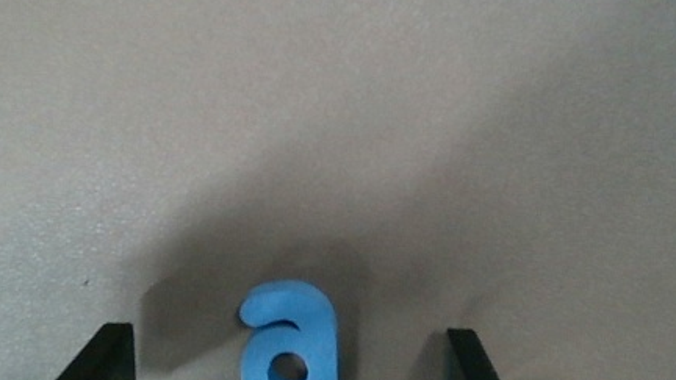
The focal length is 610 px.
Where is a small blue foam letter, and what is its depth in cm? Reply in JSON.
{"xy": [293, 316], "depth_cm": 14.6}
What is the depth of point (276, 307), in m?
0.146
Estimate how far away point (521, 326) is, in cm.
15.1
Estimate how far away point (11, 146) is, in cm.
15.3
